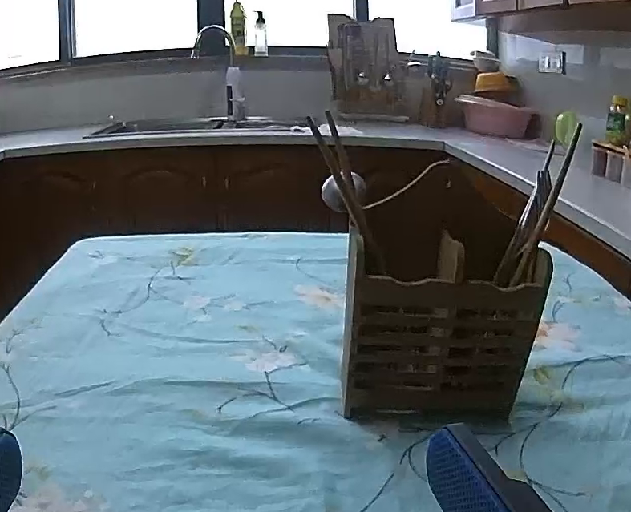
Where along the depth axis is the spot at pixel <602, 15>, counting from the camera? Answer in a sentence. I'd say 1133 mm.
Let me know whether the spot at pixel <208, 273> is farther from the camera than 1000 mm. No
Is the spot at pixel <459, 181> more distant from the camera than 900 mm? No
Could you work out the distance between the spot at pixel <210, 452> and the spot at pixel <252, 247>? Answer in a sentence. That's roughly 393 mm.
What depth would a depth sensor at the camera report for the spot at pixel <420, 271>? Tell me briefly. 389 mm, roughly.
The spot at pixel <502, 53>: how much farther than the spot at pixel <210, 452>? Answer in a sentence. My estimate is 1821 mm.
